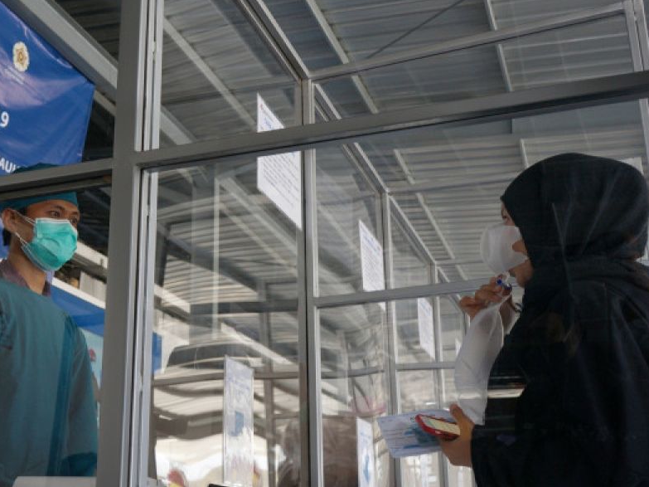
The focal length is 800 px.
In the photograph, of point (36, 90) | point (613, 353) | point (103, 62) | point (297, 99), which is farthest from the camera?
point (36, 90)

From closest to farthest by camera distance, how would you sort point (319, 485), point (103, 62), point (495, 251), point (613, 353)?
1. point (613, 353)
2. point (495, 251)
3. point (103, 62)
4. point (319, 485)

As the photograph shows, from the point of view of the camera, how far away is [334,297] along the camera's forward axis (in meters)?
2.36

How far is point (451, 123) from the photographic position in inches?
51.0

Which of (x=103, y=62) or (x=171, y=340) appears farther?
(x=103, y=62)

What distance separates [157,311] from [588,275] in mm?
717

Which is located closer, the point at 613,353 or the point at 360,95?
the point at 613,353

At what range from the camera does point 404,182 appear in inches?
64.0

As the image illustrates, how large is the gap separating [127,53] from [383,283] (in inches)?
36.7

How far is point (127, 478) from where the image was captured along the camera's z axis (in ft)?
4.05

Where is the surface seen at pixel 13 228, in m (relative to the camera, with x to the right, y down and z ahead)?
(-0.61, -0.03, 1.53)

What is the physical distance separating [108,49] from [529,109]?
926 mm

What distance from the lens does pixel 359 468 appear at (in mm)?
2017

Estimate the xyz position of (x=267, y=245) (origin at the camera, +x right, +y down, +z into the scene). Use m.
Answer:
(-0.16, 0.01, 2.26)

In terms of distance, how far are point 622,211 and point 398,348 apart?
0.77m

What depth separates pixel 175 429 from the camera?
1.48 metres

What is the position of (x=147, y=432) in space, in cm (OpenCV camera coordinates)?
(-29, 31, 130)

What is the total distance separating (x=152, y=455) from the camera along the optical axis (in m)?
1.32

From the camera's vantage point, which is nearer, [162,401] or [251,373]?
[162,401]

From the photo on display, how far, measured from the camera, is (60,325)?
1.43 metres

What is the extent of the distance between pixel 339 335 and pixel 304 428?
284mm

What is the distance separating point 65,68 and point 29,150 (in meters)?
0.62

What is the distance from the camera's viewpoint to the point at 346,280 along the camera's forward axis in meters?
2.34
